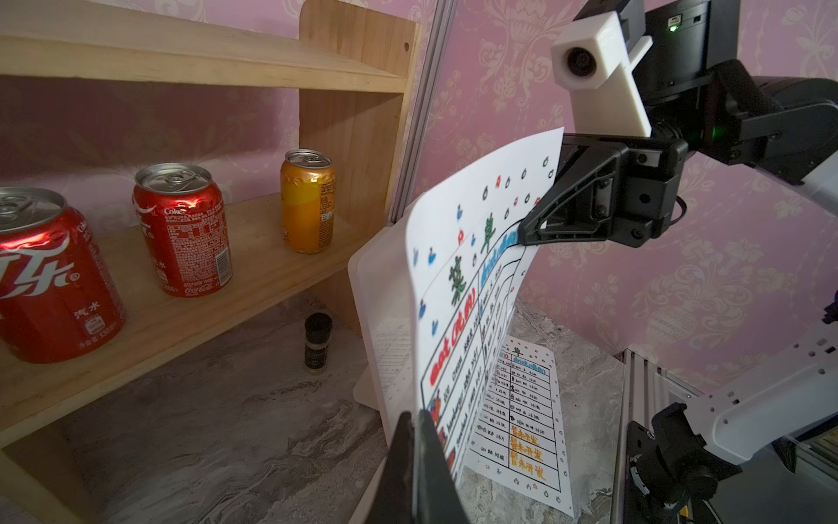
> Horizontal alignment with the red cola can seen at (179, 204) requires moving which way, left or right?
Left.
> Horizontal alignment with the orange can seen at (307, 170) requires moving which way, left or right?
Left.
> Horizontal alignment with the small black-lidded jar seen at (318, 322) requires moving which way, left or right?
Left.
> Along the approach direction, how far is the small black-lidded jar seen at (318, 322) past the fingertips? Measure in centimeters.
30.3 cm.
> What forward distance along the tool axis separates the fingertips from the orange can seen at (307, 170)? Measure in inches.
11.0 in.
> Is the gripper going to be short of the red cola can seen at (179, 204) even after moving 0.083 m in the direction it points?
Yes.
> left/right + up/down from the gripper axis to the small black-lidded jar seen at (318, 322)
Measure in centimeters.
Left 15.1 cm, down 20.3 cm.
